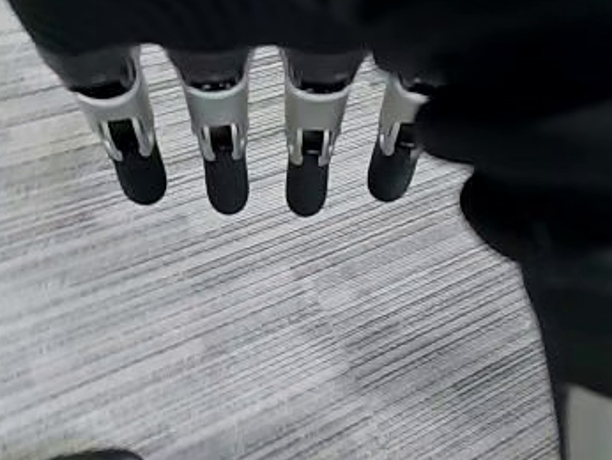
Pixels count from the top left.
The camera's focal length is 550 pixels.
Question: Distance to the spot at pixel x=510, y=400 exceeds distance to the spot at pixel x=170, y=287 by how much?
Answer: 9.6 cm

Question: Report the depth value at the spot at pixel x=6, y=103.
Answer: 62.6 cm

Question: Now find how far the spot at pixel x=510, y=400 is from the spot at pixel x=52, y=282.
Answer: 58.2 cm

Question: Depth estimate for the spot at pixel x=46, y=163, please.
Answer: 61.8 cm

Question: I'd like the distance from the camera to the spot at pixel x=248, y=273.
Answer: 65.1 cm

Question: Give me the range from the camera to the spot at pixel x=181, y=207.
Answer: 64.8 cm

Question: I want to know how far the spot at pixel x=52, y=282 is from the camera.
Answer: 57.7 cm

